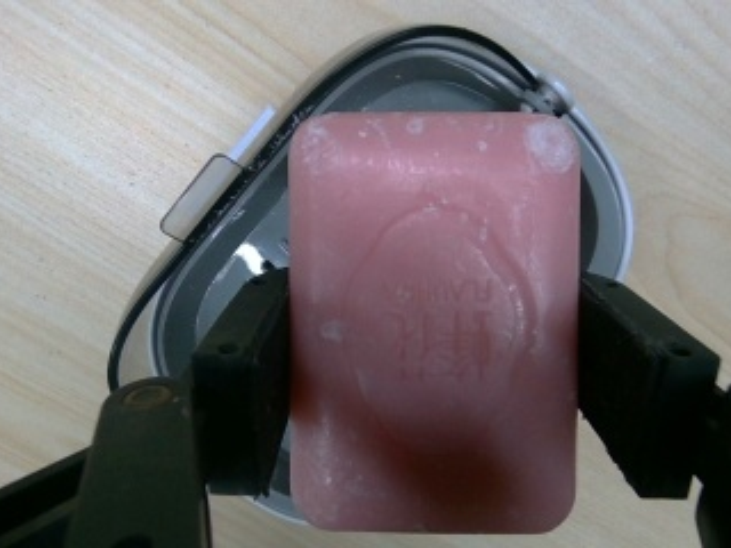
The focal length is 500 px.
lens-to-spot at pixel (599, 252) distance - 16.5 centimeters
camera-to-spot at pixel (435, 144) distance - 8.0 centimeters
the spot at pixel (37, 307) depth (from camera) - 17.7 centimeters
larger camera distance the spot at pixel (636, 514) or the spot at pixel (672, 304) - The spot at pixel (636, 514)
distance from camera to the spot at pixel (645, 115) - 15.3 centimeters
